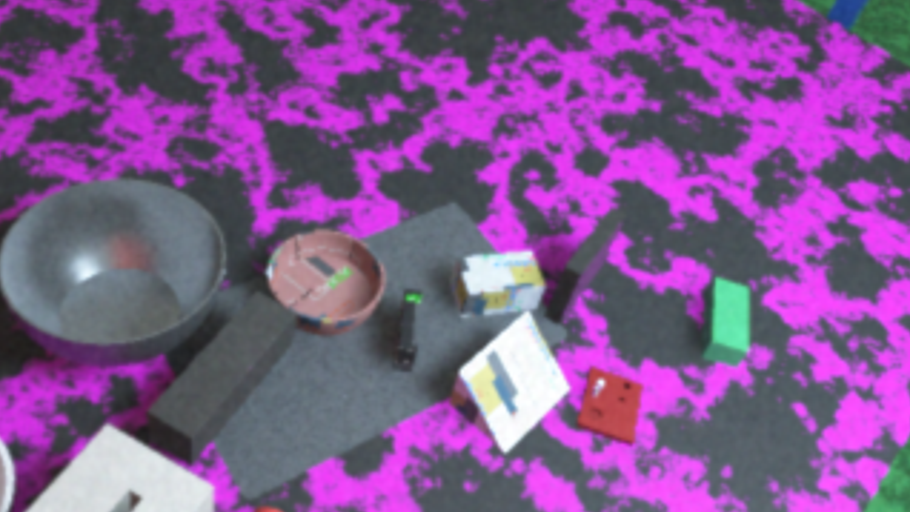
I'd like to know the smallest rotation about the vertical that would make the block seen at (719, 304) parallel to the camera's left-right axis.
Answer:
approximately 77 deg
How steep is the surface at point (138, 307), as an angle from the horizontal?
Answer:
approximately 0 deg
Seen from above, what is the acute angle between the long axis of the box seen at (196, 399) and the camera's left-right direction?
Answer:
approximately 63 deg
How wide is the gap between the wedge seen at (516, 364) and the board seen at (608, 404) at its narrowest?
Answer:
approximately 1.5 cm
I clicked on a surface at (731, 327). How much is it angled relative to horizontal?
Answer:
approximately 1 deg
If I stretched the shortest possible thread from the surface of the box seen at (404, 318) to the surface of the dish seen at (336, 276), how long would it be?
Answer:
approximately 2.0 cm
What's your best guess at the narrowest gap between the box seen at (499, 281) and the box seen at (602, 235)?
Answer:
approximately 1.1 cm
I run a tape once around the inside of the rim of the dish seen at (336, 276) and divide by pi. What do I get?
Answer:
approximately 11.0 cm
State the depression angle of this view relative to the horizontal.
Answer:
approximately 48 deg
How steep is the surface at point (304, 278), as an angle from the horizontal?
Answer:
approximately 1 deg
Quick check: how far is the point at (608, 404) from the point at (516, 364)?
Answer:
approximately 10.4 cm
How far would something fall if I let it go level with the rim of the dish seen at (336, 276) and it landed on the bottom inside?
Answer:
approximately 3.0 cm
